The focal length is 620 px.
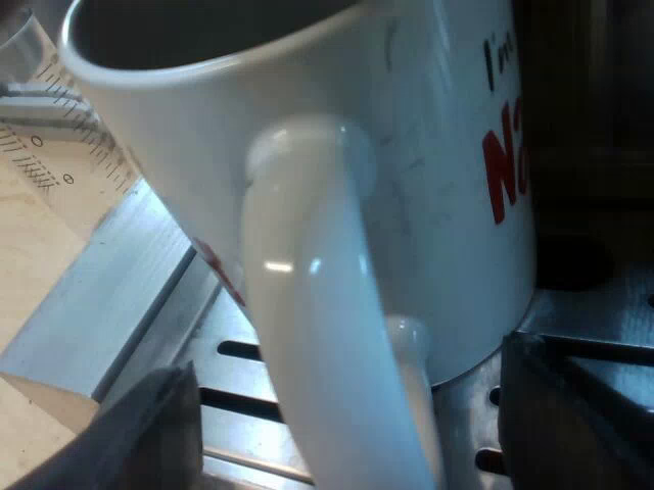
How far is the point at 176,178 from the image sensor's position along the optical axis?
4.18 inches

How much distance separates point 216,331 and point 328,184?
11.2cm

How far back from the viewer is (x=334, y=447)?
3.20 inches

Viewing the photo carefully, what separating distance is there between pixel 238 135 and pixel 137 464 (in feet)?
0.16

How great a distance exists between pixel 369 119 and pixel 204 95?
24mm

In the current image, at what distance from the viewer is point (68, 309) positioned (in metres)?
0.22

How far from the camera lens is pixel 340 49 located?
0.09m

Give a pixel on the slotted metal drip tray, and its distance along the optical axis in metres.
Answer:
(240, 403), 0.166 metres

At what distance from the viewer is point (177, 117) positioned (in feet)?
0.31

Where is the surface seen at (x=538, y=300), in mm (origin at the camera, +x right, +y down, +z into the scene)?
(51, 11, 158)

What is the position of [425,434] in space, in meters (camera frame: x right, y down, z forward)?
(0.018, 0.036, 0.125)

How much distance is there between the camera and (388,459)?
0.09 meters

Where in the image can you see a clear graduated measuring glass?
(41, 123)

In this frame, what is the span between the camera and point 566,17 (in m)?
0.15

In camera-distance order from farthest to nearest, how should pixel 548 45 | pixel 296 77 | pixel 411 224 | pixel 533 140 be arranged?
pixel 533 140, pixel 548 45, pixel 411 224, pixel 296 77

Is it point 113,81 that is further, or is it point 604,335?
point 604,335

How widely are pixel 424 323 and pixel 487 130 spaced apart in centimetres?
4.2

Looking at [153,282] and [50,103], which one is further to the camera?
[50,103]

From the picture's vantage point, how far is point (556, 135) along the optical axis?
7.18 inches
